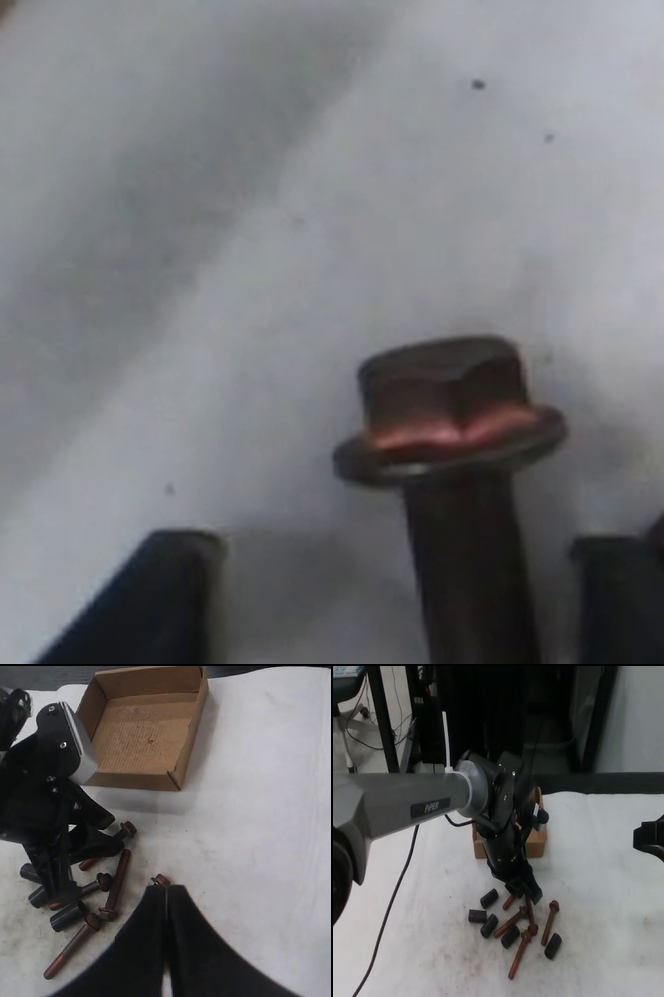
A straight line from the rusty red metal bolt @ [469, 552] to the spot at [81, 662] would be 4 cm long.
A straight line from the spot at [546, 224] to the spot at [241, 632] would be 5 cm long.
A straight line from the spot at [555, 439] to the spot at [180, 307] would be 4 cm long.
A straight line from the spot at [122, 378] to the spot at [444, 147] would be 4 cm long.
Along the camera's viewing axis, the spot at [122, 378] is 13 cm out.
